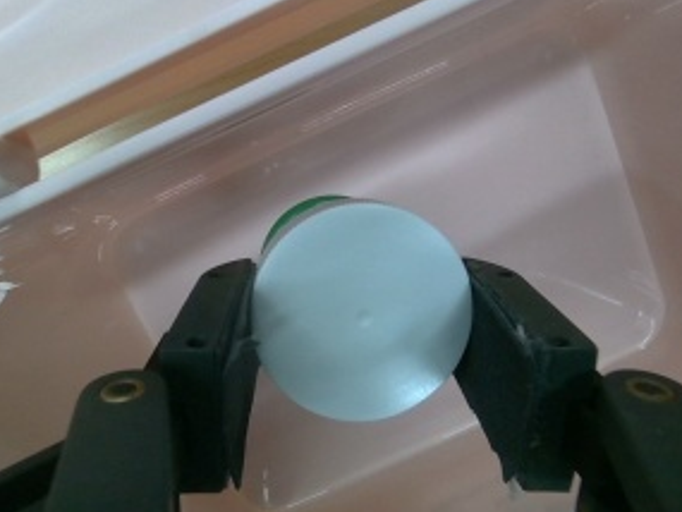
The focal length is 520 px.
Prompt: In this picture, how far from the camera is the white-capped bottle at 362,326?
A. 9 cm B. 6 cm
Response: A.

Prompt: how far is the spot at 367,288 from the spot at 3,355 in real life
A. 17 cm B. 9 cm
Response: B.

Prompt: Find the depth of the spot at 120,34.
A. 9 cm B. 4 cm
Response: A.

